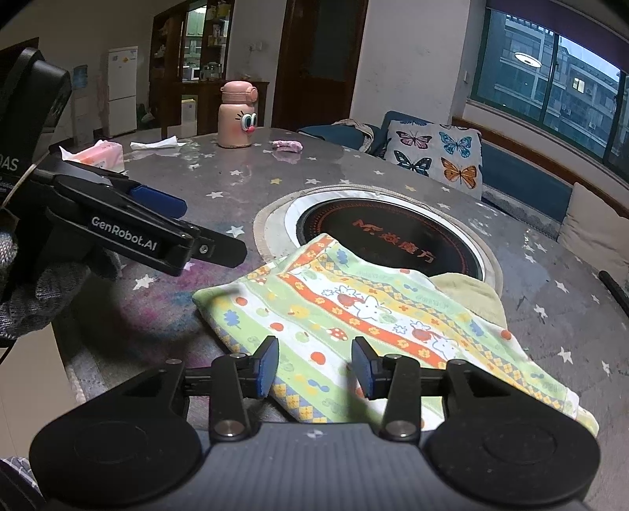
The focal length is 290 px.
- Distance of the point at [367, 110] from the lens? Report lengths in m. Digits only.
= 1.98
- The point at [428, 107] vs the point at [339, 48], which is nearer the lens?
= point at [428, 107]
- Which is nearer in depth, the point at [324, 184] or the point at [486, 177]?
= point at [324, 184]
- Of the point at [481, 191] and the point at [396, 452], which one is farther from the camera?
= point at [481, 191]
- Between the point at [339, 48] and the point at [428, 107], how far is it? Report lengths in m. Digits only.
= 1.11
